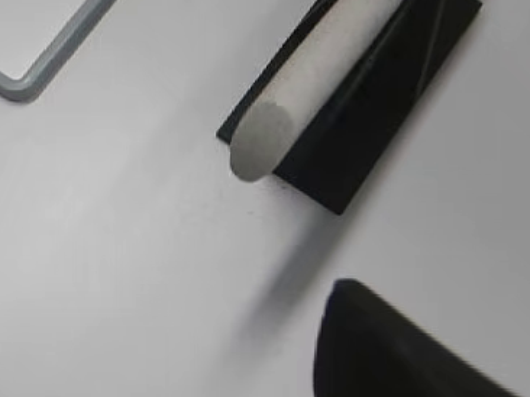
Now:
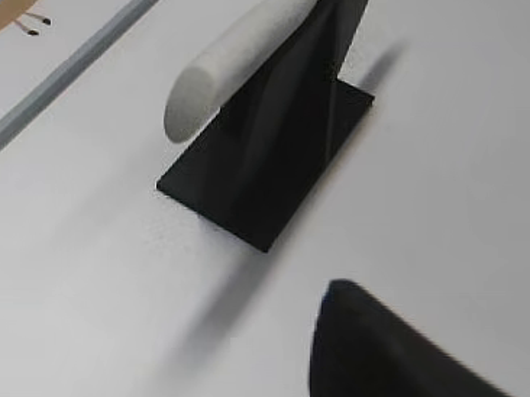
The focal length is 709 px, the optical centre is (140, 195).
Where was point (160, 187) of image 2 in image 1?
[220, 135]
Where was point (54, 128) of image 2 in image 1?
[99, 61]
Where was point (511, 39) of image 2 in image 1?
out of view
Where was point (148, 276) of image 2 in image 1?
[208, 248]
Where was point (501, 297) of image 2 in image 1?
out of view
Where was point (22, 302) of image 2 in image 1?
[75, 281]
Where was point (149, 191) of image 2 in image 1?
[209, 141]
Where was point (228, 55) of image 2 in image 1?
[313, 80]
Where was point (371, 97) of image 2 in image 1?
[478, 4]
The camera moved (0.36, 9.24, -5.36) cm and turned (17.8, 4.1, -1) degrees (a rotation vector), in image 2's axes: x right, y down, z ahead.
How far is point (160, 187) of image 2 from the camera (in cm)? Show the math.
Match in image 1: (220, 135)
Lens distortion: small
With the camera's turn undone = (220, 135) rotated by (-17.8, -4.1, 1) degrees = (169, 359)
Disparity in y = 359 - 187 = 172 px
Pixels from centre = 359 - 195 = 164 px
Depth = (focal length * move down - pixels from centre * move ahead) / disparity = (709 * 9.24 - 164 * (-5.36)) / 172 = (6551.16 - (-879.04)) / 172 = 7430.2 / 172 = 43.2 cm
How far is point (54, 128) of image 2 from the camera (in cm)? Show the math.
Match in image 1: (99, 61)
Lens distortion: small
With the camera's turn undone = (99, 61) rotated by (-17.8, -4.1, 1) degrees = (48, 282)
Disparity in y = 282 - 128 = 154 px
Pixels from centre = 282 - 195 = 87 px
Depth = (focal length * move down - pixels from centre * move ahead) / disparity = (709 * 9.24 - 87 * (-5.36)) / 154 = (6551.16 - (-466.32)) / 154 = 7017.48 / 154 = 45.6 cm
